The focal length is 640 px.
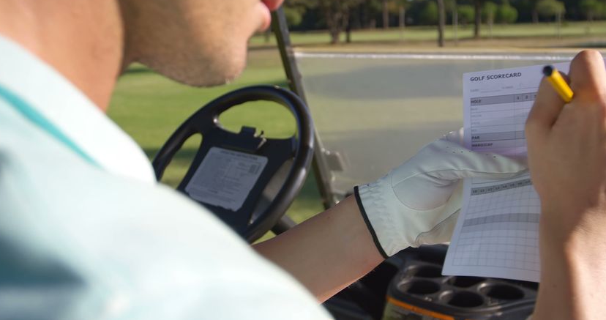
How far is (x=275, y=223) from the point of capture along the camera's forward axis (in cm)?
167

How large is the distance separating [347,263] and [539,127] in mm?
498

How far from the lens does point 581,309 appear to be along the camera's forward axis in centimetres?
72

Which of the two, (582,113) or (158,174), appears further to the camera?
(158,174)

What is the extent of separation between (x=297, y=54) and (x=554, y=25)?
51649mm

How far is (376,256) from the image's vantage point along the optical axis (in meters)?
1.24

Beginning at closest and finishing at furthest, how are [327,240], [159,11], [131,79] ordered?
1. [159,11]
2. [327,240]
3. [131,79]

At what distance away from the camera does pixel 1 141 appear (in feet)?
1.24

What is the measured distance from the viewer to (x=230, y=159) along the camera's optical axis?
75.6 inches

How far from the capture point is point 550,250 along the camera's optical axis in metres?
0.77

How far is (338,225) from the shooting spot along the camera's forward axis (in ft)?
4.09

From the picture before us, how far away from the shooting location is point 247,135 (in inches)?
76.2

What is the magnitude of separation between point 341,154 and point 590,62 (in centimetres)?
140

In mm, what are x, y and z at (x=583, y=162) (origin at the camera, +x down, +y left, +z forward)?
(4, -352, 798)

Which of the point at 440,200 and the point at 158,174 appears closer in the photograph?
the point at 440,200

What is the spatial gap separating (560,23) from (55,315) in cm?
5473

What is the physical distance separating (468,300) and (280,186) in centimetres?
59

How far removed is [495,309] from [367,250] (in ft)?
1.54

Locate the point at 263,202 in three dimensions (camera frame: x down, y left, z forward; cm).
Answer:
(12, 11, 178)

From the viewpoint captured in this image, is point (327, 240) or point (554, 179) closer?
point (554, 179)

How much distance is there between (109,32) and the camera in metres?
0.61

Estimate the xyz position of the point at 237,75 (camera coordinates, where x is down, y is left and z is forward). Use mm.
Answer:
(-110, 86, 842)

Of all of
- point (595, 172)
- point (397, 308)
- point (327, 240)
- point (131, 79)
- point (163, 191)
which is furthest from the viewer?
point (131, 79)
